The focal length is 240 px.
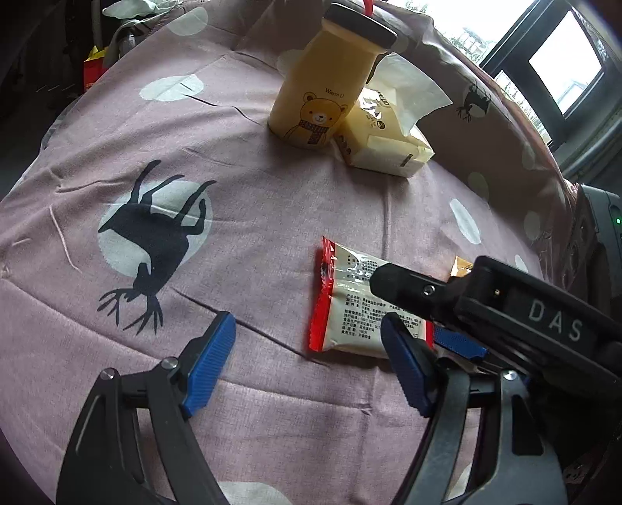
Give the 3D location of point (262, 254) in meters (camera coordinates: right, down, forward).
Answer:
(-0.029, 0.000, 0.137)

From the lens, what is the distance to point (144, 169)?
0.122 meters

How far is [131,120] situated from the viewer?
131 millimetres

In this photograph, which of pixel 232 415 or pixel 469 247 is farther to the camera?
pixel 469 247

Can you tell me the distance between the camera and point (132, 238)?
0.341 feet

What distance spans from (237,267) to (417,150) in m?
0.205

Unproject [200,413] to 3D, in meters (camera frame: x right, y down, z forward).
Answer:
(-0.052, 0.074, 0.083)

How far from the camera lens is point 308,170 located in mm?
189

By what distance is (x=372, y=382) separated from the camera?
0.126 metres

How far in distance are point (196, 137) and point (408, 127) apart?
7.25 inches

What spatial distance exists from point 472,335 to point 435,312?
21mm

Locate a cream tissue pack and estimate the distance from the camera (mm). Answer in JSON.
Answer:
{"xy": [385, 140], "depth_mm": 192}

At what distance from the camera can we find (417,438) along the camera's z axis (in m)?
0.115

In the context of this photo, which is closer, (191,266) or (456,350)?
(191,266)

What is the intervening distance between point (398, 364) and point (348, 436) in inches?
2.34

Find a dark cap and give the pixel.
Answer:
(359, 27)

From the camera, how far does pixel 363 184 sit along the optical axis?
0.210 m

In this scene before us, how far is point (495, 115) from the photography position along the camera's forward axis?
0.991ft

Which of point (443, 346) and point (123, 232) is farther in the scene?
point (443, 346)
